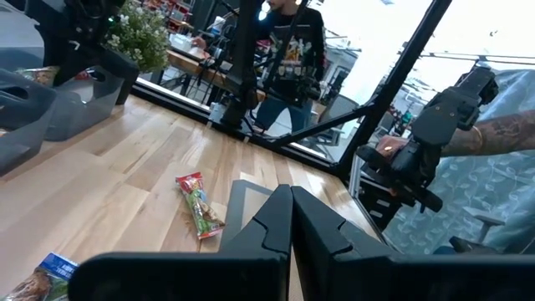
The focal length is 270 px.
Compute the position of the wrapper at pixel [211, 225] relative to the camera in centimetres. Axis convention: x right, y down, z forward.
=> (-7.7, 9.4, 35.3)
